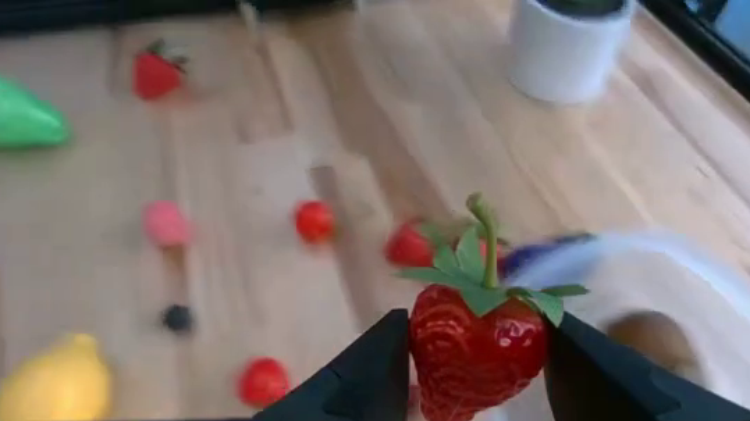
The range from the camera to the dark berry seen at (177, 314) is 25 cm.
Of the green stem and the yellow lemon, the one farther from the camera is the yellow lemon.
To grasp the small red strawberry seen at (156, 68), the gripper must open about 4 cm.
